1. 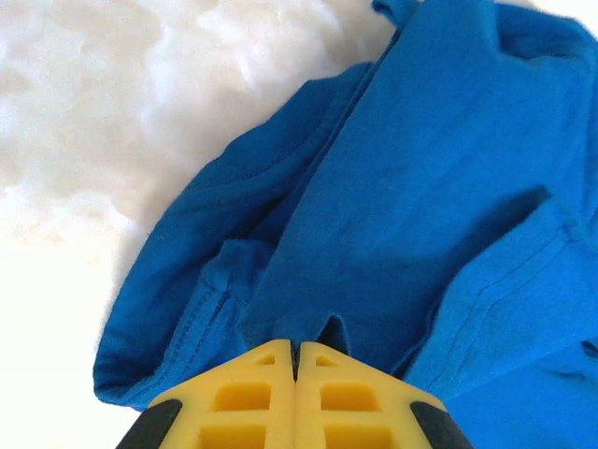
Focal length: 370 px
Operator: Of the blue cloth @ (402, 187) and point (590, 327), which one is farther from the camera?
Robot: It's point (590, 327).
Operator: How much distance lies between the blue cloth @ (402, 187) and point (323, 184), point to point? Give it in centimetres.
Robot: Looks like 2.9 cm.
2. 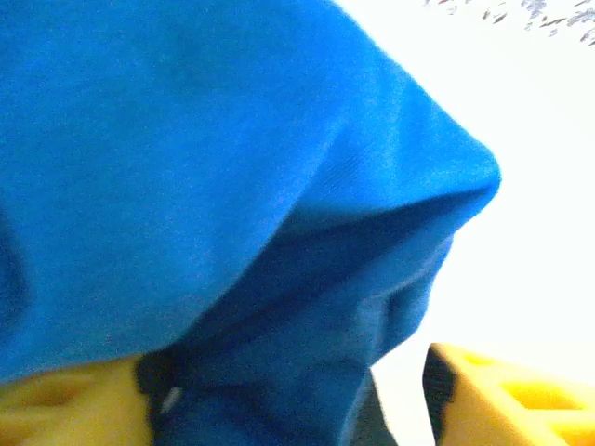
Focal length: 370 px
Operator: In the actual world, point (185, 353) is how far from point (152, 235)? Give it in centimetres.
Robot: Estimated: 3.7 cm.
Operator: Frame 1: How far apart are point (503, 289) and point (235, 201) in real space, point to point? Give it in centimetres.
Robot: Roughly 11.5 cm.
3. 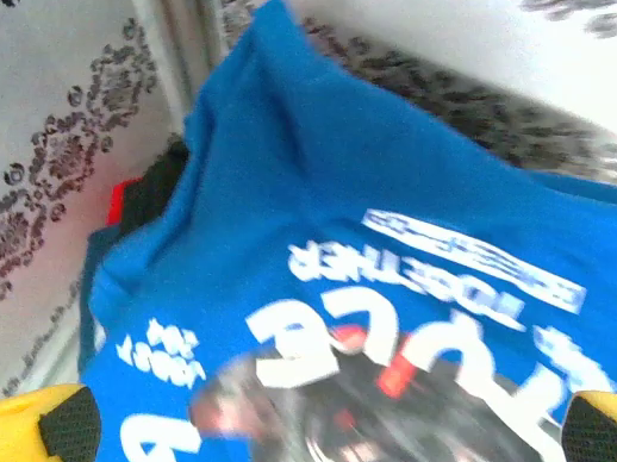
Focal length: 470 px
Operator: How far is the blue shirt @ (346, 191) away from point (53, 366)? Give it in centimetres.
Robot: 28.9 cm or so.
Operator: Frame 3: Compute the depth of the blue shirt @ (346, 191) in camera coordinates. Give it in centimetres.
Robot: It's roughly 18.5 cm from the lens.
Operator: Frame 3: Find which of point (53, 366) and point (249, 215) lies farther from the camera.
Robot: Point (53, 366), it's more distant.
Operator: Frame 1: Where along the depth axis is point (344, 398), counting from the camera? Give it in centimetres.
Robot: Approximately 7.3 cm.
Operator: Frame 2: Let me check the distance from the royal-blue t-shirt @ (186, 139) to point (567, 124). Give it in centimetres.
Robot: Approximately 26.8 cm.
